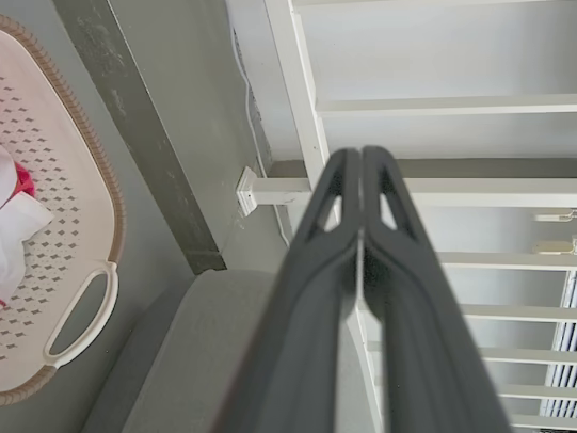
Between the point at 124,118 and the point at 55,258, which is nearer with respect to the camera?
the point at 55,258

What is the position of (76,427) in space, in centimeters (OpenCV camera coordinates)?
(-26.2, 25.9, 71.3)

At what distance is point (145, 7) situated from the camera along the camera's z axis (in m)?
0.691

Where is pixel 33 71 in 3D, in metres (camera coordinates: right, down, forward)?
(-0.216, -0.123, 0.447)

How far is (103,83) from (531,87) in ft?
2.604

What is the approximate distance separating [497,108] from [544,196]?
21.6cm

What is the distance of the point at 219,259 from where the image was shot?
961 mm

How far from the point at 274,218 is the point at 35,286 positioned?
733mm

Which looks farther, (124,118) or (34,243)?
(124,118)

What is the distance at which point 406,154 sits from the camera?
1.158 metres

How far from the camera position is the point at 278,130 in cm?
114.7

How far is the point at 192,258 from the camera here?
97.0cm

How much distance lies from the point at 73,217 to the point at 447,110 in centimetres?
54.3

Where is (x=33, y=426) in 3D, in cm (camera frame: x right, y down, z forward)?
(-28.6, 23.4, 64.8)

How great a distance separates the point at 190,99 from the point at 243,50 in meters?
0.271

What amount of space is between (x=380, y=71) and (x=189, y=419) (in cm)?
72.7

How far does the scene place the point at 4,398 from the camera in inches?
16.92

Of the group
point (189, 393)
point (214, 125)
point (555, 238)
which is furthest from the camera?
point (555, 238)

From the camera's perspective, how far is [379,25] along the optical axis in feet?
3.151

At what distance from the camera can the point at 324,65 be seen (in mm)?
1052

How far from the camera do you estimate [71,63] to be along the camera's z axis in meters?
0.667

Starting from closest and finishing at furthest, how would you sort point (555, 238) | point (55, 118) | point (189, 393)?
point (55, 118)
point (189, 393)
point (555, 238)

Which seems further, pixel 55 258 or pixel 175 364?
pixel 175 364
